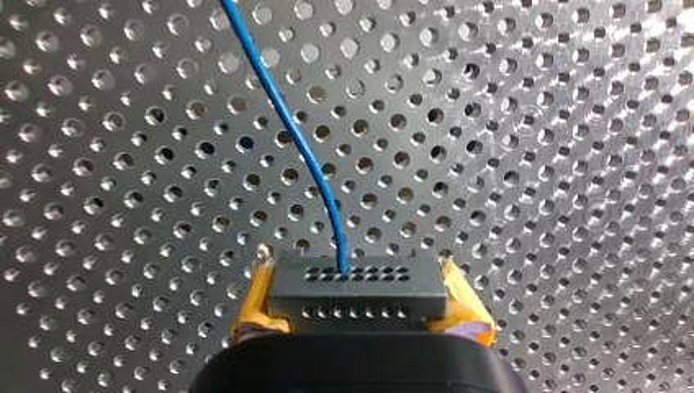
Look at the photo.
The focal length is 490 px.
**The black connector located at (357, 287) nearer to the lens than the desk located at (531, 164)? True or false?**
True.

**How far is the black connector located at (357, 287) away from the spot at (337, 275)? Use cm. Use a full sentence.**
Measured in 3D, the distance from the black connector located at (357, 287) to the spot at (337, 275) is 0.8 centimeters.

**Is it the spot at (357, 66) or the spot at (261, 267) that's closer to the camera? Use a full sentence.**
The nearer to the camera, of the spot at (357, 66) and the spot at (261, 267), is the spot at (261, 267).

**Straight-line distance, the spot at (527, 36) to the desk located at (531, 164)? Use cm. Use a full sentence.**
The distance from the spot at (527, 36) to the desk located at (531, 164) is 6.7 centimeters.

